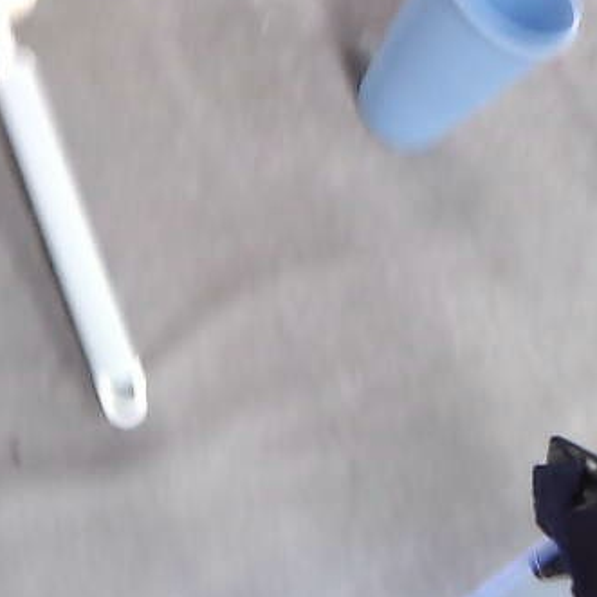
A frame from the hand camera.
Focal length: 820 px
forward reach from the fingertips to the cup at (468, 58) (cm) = 30.9
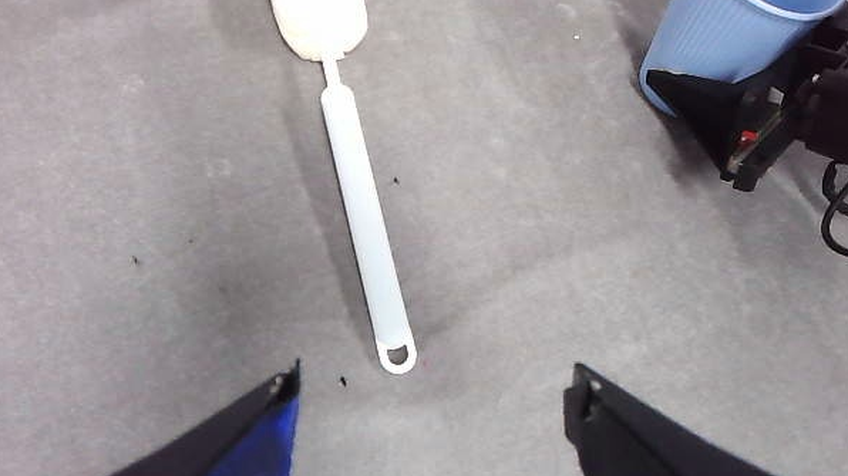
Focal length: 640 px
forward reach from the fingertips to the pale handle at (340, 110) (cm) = 25.4
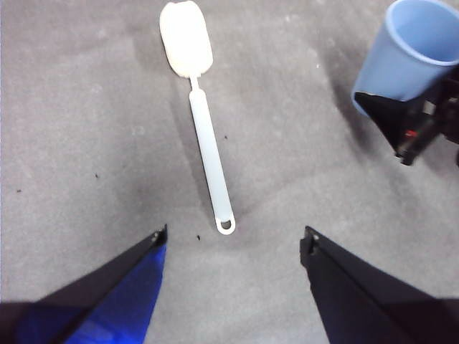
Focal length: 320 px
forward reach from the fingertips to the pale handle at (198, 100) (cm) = 25.6
